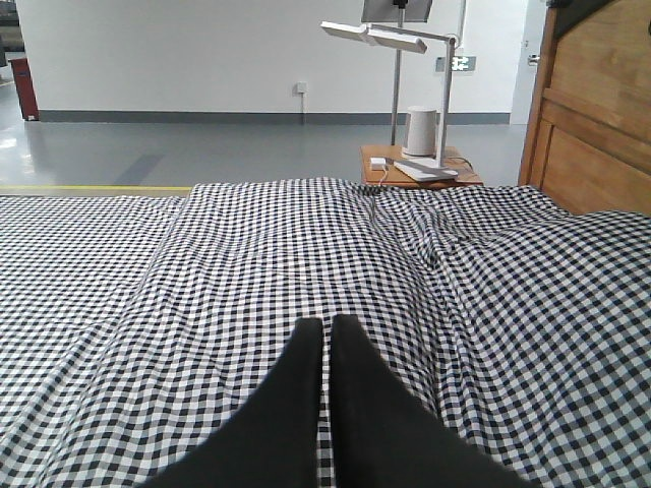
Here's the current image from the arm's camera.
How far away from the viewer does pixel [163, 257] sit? Around 101.9 cm
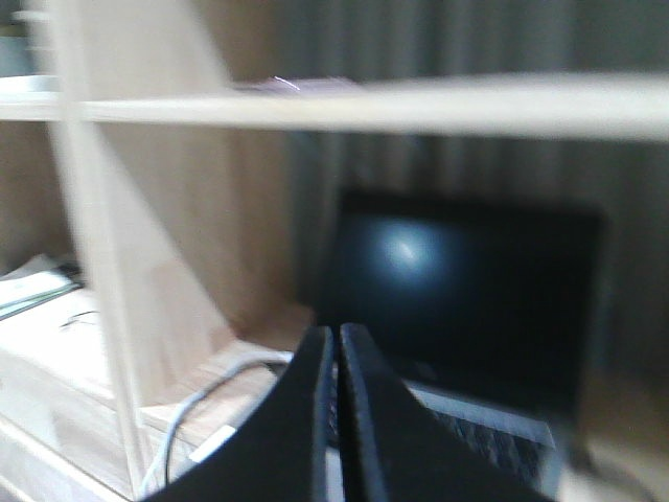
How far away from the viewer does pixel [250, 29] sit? Around 69.3 cm
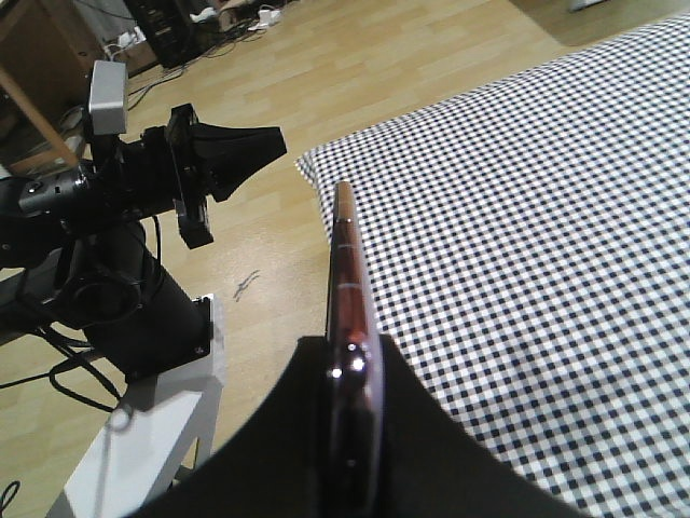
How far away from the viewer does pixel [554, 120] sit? Around 108.0 cm
